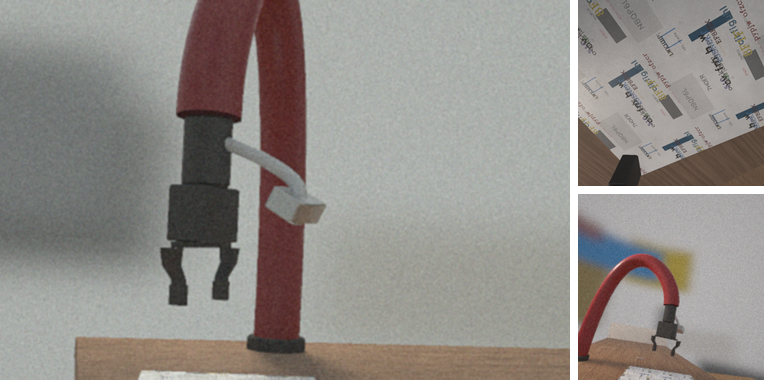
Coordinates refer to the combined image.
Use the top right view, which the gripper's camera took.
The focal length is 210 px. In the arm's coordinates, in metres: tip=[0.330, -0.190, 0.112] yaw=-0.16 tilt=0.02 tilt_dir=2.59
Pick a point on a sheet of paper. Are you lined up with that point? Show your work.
Sheet of paper: pixel (693, 67)
Spot straight below the gripper: (706, 93)
Offset right in the picture ≈ -0.013 m
Offset up in the picture ≈ 0.028 m
Picture right, in the arm's axes = (cos(yaw), sin(yaw)) = (cos(-0.16), sin(-0.16)) = (0.987, -0.159)
Picture up, in the arm's axes = (-sin(yaw), cos(yaw)) = (0.159, 0.987)
Move = offset right * picture right + offset up * picture up = -0.013 * (0.987, -0.159) + 0.028 * (0.159, 0.987) = (-0.008, 0.030) m
Goal = tip + move = (0.330, -0.190) + (-0.008, 0.030) = (0.322, -0.160) m
Distance to move = sqrt((-0.008)^2 + 0.030^2) = 0.031 m
Lined up (within 0.02 m)? 0.031 >= 0.02, so no
